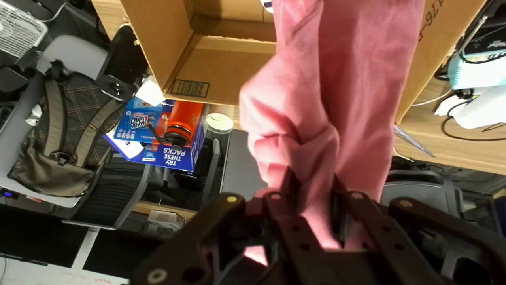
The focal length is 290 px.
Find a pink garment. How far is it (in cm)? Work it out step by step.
Position in the image: (325, 78)
Edge pixels: (240, 94), (392, 128)
Apparent span = √((392 − 240)² + (128 − 94)²) = 156 px
Real span ≈ 8.7 cm
Distance from the camera = focal length × real span ÷ apparent span = 290 × 8.7 ÷ 156 = 16.2 cm
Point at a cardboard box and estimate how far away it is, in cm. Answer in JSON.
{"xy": [208, 38], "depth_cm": 65.6}
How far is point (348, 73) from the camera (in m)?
0.156
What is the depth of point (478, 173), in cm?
239.7
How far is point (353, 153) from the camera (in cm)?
16.4
